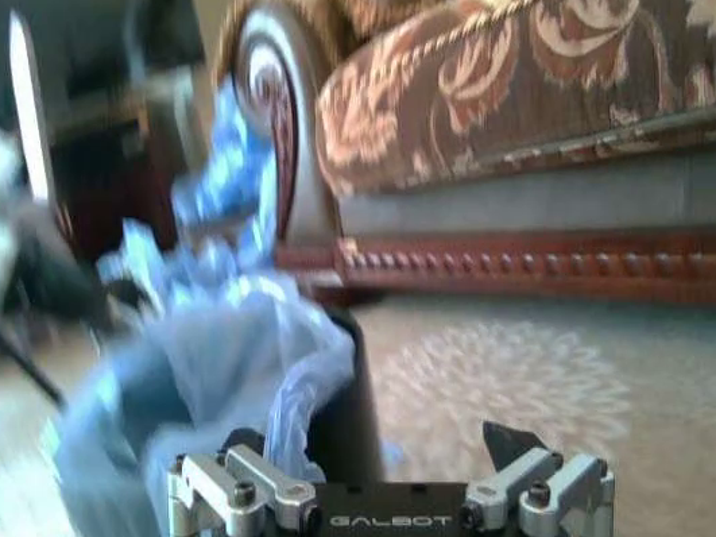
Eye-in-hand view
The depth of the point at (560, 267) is 73.4cm.
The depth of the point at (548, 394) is 68.0cm.
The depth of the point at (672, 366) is 65.9cm.
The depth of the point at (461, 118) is 70.8cm.
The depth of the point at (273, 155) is 131.9cm.
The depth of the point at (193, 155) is 231.4cm.
